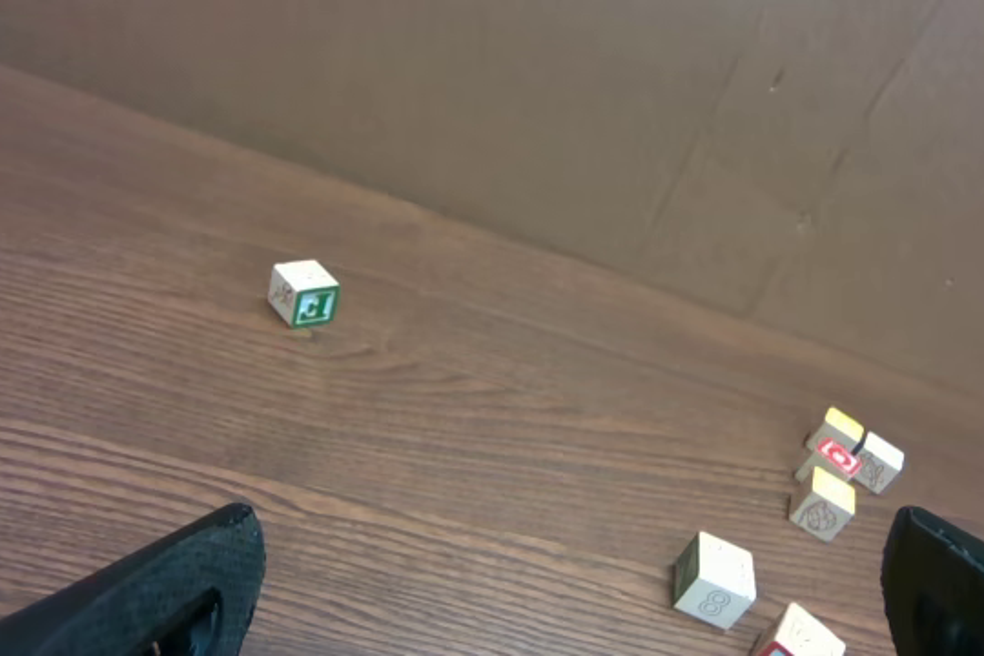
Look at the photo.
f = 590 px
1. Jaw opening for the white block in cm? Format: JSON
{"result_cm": 4.4}
